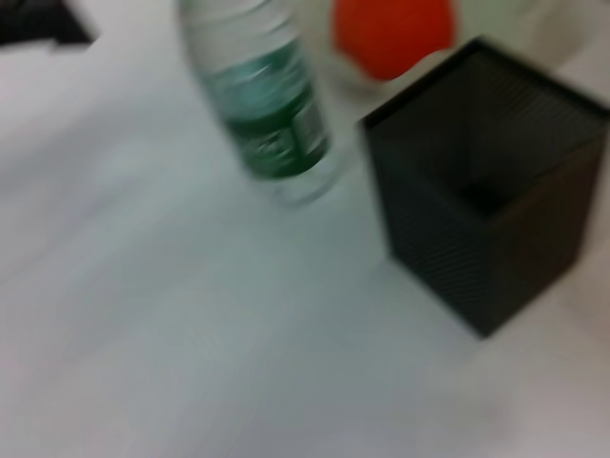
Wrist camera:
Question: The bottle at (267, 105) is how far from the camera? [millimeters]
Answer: Approx. 299 mm

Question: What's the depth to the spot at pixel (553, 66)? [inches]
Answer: Approx. 15.2 in

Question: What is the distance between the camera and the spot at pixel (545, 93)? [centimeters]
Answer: Approx. 23.9 cm

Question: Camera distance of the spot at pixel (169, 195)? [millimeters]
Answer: Approx. 396 mm

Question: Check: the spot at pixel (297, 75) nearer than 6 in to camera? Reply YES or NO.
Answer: NO

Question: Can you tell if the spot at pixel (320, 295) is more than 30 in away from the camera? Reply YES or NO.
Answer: NO

